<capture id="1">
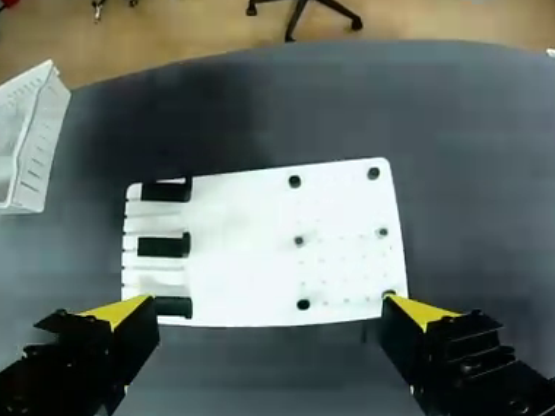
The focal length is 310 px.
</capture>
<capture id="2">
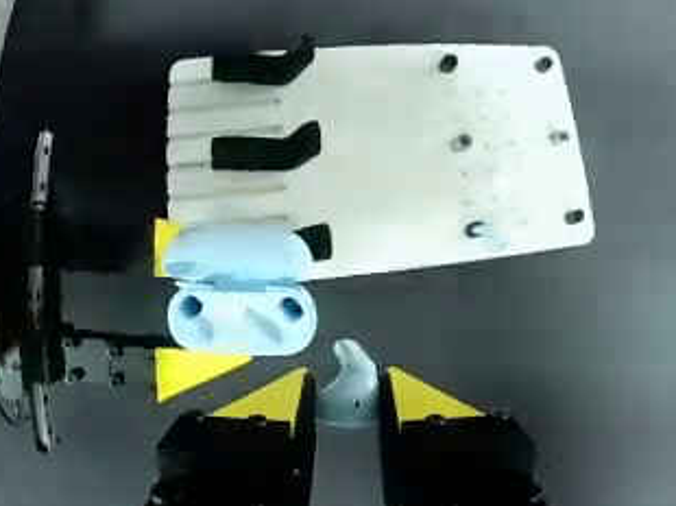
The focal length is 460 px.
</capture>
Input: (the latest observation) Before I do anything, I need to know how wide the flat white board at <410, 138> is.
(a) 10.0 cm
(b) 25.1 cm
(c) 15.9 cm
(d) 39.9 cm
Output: c
